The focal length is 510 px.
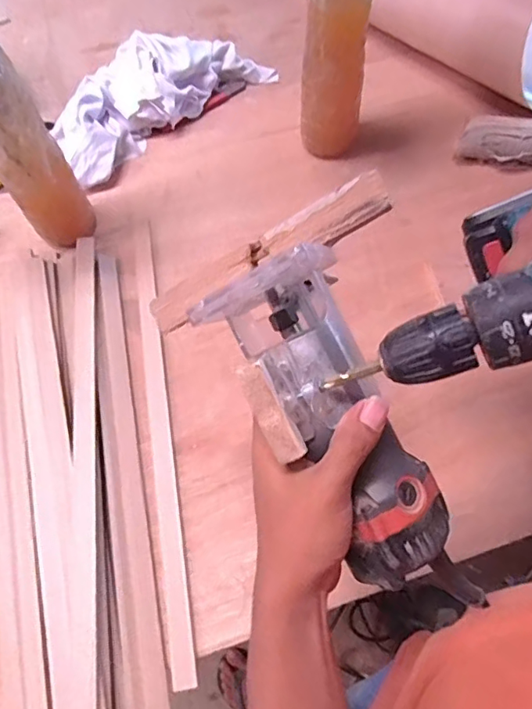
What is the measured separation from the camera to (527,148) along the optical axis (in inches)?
28.16

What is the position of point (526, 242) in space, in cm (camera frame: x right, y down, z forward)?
(14.8, -6.3, 29.1)

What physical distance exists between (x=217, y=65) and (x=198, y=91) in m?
0.068

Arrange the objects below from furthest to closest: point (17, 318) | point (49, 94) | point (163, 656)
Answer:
point (49, 94)
point (17, 318)
point (163, 656)

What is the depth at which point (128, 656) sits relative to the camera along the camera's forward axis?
1.625ft

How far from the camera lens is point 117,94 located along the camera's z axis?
0.789m

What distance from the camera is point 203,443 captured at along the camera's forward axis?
1.960ft

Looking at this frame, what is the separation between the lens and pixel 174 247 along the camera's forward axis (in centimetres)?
73.1

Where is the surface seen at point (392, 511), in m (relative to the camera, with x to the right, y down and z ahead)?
(0.077, 0.095, 0.311)

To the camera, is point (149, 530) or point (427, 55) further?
point (427, 55)

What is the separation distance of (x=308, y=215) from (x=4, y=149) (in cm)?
41.4

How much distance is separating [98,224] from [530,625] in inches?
26.84

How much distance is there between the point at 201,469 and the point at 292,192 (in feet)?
1.390

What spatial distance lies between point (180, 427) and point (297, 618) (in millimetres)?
342

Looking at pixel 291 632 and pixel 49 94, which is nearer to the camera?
pixel 291 632

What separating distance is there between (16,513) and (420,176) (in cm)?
69.7

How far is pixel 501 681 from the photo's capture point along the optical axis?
11.75 inches

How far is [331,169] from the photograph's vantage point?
0.771m

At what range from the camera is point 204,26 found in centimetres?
93.6

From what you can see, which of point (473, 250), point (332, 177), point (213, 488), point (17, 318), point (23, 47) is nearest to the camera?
point (473, 250)

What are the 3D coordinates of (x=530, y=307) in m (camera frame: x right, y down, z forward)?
(0.127, -0.022, 0.245)

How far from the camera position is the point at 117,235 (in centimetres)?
73.5

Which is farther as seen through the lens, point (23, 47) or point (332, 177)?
point (23, 47)
